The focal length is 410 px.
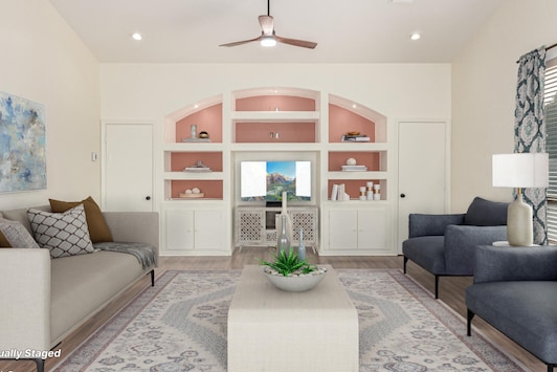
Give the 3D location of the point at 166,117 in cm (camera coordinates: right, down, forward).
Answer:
(-154, -94, 563)

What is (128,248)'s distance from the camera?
3.77 m

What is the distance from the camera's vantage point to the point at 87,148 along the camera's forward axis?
5144 mm

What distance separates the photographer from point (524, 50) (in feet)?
13.1

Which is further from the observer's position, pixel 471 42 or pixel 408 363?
pixel 471 42

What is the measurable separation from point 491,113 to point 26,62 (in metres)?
4.84

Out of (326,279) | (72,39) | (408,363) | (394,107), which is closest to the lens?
(408,363)

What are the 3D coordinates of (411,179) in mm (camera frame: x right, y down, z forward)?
(1820, -88, 5620)

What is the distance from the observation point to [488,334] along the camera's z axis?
2905mm

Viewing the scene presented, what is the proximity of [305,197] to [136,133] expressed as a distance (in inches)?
101

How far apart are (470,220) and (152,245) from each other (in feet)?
10.9

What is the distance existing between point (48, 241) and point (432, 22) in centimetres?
449

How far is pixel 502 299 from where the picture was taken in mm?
2412

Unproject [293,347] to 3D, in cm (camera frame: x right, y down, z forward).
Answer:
(8, 88, 228)

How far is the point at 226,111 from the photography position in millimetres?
5538

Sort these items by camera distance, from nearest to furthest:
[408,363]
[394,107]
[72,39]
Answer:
[408,363] < [72,39] < [394,107]

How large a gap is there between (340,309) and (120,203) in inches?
162

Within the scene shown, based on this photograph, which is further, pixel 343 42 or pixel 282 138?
pixel 282 138

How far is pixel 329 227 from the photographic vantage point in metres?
5.62

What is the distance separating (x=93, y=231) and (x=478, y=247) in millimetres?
3316

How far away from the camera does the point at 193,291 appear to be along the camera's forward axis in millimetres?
3942

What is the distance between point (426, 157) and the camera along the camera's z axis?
5.62 meters

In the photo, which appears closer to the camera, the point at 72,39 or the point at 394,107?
the point at 72,39
